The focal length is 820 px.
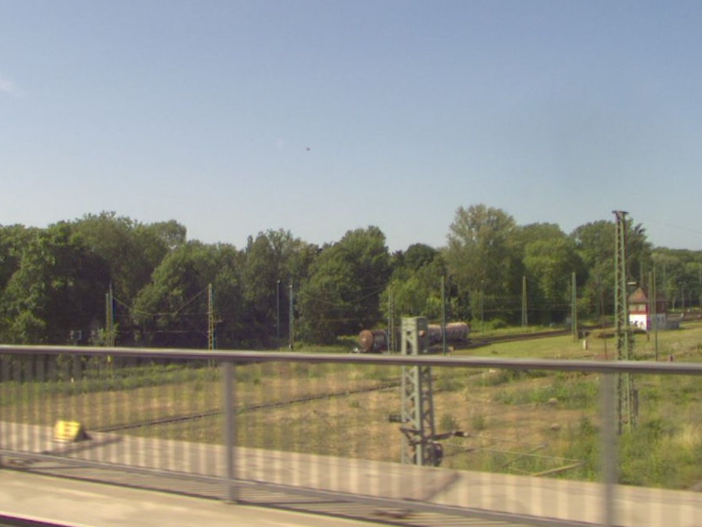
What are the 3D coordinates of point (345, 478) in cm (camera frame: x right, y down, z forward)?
(-36, 1092, 4326)

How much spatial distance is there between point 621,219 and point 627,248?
1851 mm

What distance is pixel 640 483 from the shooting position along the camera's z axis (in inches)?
1655

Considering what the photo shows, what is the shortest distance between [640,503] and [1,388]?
3818 cm

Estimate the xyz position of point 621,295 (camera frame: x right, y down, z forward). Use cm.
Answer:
(1683, 208, 5590)

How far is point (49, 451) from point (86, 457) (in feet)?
1.14

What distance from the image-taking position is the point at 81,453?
23.1 ft

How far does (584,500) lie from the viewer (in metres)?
38.9

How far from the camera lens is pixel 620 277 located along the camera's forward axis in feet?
184

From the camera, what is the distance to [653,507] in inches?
1524

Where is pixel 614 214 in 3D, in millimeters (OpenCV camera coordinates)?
(16101, -2829, 55140)

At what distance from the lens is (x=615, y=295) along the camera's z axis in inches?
2182

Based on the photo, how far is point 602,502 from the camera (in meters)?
39.3

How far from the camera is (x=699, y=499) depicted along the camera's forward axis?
136 ft

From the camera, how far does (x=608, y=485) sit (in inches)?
1627
